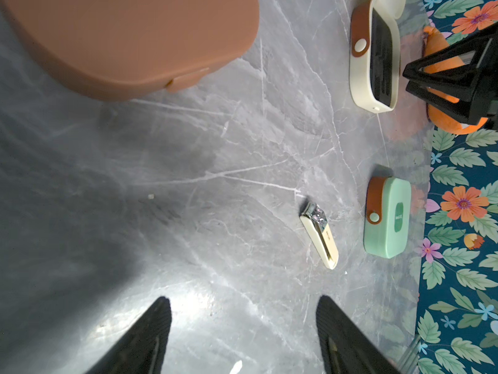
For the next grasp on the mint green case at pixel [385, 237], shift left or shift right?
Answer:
right
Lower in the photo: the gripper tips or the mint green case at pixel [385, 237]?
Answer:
the gripper tips
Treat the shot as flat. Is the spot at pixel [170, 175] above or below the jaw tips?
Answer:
above
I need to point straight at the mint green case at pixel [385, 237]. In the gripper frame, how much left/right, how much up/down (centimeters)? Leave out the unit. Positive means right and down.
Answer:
18.5, 9.2
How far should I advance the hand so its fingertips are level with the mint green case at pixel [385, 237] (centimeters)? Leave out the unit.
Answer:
15.9
